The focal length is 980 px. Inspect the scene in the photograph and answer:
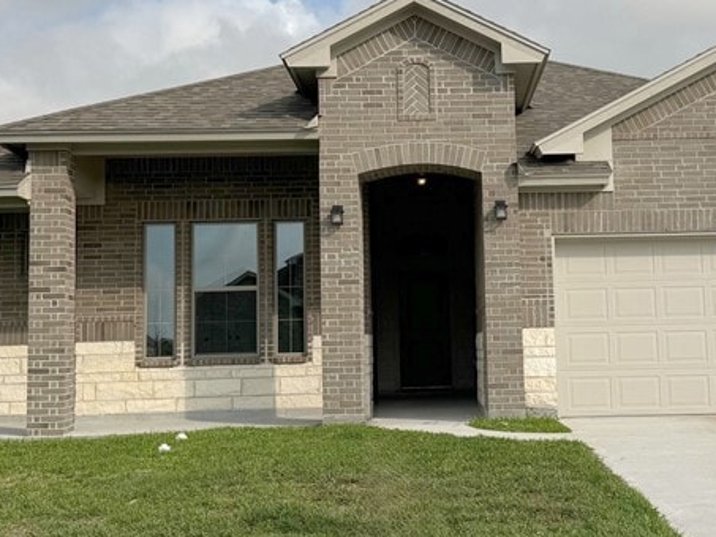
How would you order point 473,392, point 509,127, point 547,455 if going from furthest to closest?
1. point 473,392
2. point 509,127
3. point 547,455

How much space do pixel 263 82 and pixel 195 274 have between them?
3.01 m

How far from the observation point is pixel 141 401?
14269 mm

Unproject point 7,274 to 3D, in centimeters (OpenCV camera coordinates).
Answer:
(-498, 7, 1466)

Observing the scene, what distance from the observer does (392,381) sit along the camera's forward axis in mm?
17531

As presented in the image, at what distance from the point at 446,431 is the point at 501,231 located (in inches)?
103

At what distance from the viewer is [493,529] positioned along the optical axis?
7263 mm

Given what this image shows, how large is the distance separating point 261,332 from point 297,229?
1.57m

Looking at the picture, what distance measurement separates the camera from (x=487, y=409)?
1234cm

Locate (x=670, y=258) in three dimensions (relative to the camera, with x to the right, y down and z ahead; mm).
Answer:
(4115, -134, 12541)

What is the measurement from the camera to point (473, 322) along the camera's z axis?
57.2 feet

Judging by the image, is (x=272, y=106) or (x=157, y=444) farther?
(x=272, y=106)

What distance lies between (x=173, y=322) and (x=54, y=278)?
2169 millimetres

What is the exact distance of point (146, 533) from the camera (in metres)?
7.73

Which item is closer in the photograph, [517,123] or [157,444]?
[157,444]

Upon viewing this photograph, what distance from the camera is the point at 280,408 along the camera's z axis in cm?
1420

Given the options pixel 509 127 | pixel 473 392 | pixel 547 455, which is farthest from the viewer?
pixel 473 392

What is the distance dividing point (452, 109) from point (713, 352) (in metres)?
4.64

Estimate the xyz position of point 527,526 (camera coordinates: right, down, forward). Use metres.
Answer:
(1.28, 1.93, 7.31)

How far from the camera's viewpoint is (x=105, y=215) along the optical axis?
14.5m

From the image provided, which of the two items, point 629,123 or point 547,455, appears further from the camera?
point 629,123

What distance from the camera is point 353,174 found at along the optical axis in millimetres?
12510

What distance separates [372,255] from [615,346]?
18.1ft
